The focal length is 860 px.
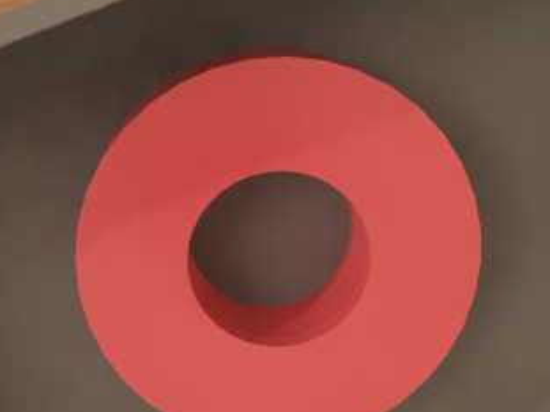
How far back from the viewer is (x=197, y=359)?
0.503ft

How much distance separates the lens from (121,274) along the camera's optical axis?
148 mm

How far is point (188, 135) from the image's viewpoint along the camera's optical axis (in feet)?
0.47

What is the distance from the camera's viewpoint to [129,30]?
0.16m

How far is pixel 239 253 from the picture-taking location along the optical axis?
0.17m

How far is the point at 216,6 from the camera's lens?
0.513 feet

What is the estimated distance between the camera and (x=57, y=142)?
160mm

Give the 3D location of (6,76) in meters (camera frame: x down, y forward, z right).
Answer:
(-0.024, 0.156, -0.050)

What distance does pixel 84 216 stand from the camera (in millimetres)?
145

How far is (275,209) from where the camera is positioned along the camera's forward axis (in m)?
0.17
